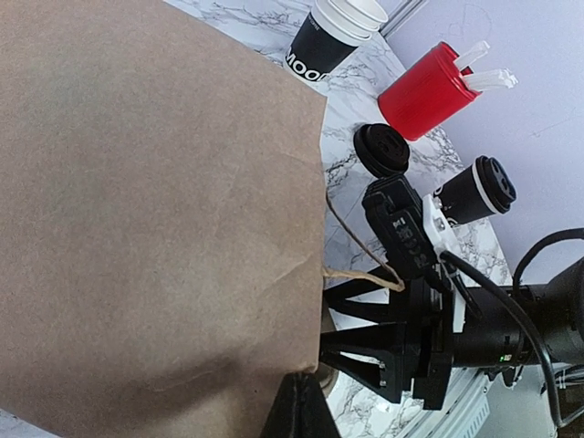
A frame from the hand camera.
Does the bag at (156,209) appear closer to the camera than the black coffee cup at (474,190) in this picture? Yes.
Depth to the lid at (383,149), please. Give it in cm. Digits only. 39
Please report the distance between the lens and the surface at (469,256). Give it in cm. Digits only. 47
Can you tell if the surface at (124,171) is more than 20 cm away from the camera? No.
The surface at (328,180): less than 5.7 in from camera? No.
